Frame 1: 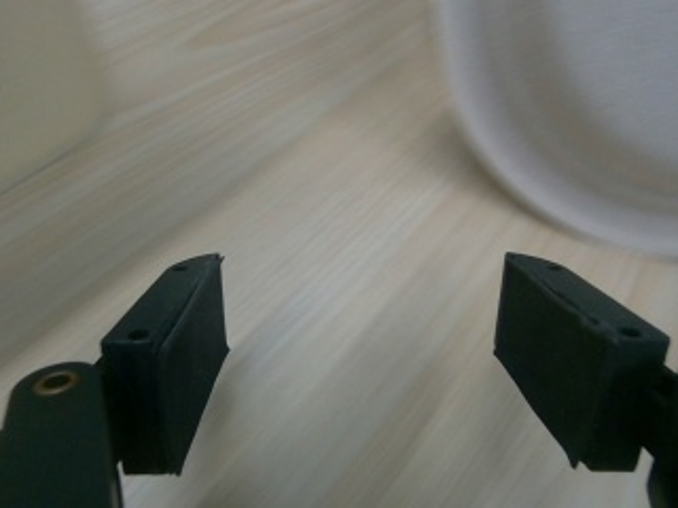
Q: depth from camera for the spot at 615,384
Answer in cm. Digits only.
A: 6.9
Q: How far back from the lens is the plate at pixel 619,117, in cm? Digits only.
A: 14.0
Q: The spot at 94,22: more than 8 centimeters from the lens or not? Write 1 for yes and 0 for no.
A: 1
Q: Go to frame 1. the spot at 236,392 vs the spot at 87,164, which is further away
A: spot at 87,164
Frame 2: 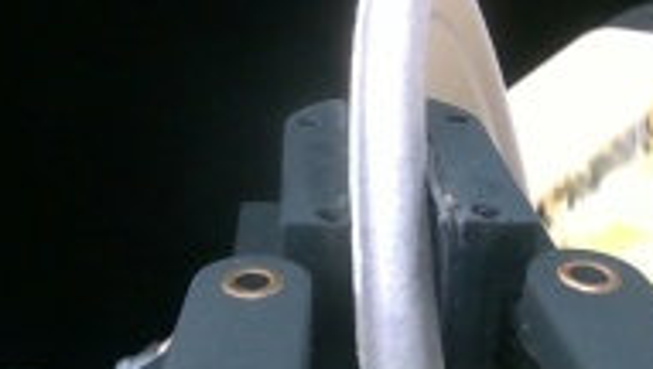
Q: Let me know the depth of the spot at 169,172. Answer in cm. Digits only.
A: 138.8
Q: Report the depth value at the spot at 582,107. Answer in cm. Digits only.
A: 65.4
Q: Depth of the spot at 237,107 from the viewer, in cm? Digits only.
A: 140.1
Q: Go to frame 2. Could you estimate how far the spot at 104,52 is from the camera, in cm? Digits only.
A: 126.7
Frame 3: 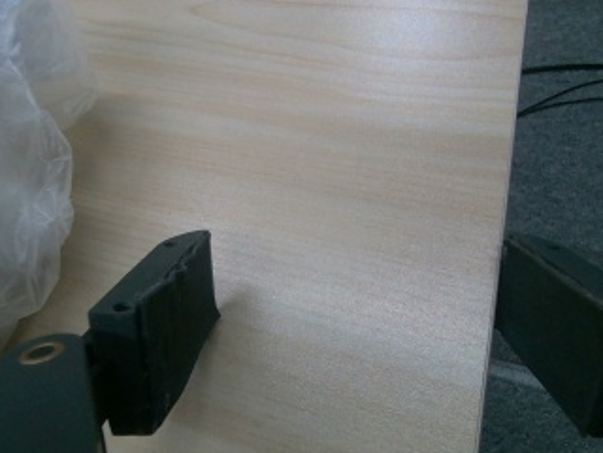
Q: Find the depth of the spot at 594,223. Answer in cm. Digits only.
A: 80.2
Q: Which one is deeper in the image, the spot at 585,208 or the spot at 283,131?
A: spot at 585,208
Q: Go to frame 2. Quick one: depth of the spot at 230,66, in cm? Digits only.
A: 137.0
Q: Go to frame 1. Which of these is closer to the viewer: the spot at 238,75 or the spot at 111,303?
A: spot at 111,303
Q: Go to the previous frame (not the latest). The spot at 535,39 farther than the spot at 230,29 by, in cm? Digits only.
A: 26.4
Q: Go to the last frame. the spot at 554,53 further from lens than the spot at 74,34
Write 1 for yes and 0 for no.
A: 1
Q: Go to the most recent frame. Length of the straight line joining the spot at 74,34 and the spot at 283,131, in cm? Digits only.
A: 6.7
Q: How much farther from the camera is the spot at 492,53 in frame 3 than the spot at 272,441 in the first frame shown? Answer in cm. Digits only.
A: 2.2
